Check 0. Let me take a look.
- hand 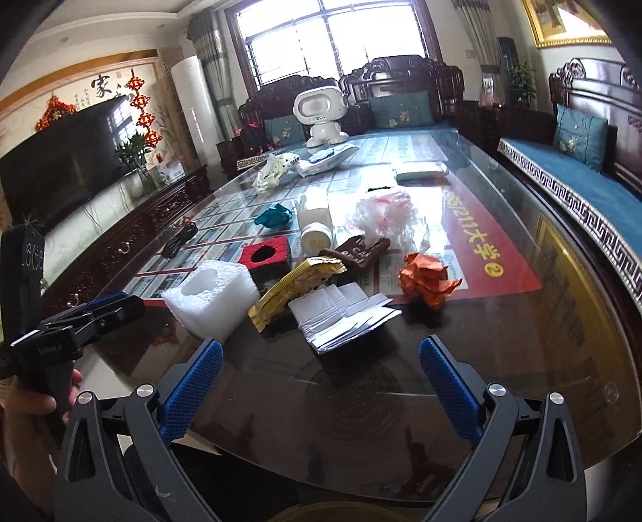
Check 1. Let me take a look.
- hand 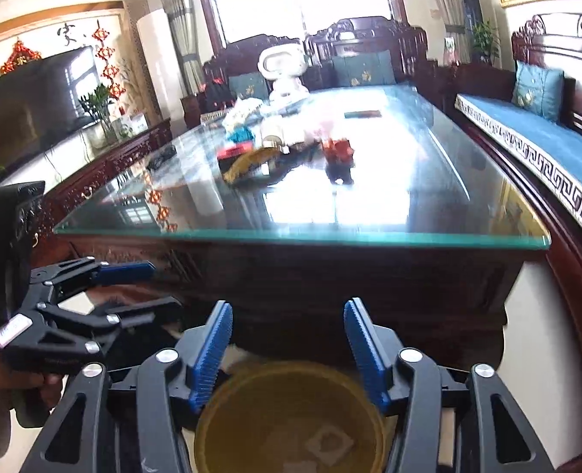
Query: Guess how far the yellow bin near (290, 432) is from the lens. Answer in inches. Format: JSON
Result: {"estimate_in": 18.7}
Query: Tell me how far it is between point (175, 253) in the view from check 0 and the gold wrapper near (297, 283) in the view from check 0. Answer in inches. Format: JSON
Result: {"estimate_in": 14.4}
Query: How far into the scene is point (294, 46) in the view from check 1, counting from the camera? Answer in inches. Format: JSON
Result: {"estimate_in": 43.1}
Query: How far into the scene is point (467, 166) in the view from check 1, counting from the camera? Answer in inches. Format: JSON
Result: {"estimate_in": 12.8}
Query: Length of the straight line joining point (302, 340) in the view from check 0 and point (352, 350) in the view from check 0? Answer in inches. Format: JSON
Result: {"estimate_in": 2.0}
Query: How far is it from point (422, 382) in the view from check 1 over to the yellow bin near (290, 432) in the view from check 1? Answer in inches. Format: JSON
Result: {"estimate_in": 22.6}
